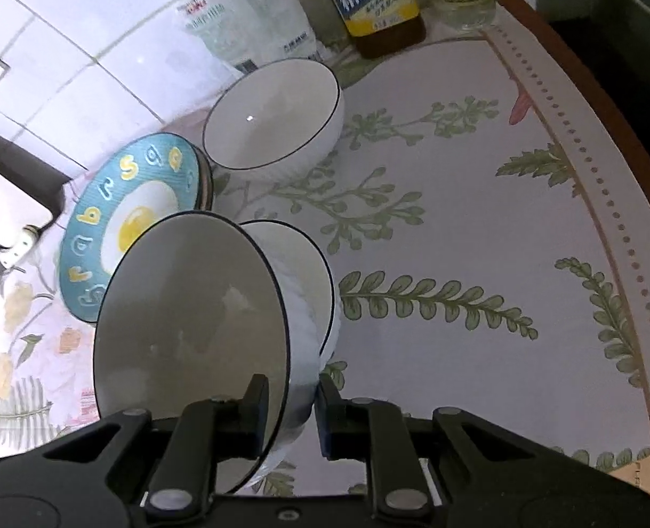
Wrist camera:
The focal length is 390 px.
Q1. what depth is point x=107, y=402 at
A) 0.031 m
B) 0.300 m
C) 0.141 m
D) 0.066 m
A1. C

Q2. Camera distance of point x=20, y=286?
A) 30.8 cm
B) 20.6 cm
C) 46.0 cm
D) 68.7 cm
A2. C

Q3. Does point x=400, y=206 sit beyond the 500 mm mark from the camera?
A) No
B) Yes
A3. A

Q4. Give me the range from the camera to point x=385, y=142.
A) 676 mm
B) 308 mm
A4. B

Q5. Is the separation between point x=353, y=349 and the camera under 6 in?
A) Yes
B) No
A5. B

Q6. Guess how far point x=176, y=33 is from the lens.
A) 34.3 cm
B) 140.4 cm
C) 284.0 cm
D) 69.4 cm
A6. A

